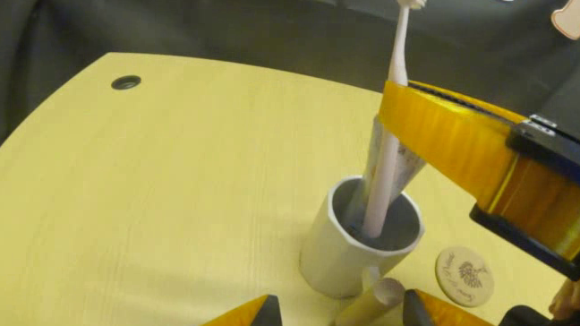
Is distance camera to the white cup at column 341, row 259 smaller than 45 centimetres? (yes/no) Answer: Yes
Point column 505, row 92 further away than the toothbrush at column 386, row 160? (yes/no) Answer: Yes
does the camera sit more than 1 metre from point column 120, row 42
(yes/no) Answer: No
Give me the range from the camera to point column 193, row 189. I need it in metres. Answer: 0.331 metres
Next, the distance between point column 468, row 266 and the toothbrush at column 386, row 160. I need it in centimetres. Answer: 28.3 centimetres
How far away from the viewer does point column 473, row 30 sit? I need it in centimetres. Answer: 51.7 centimetres
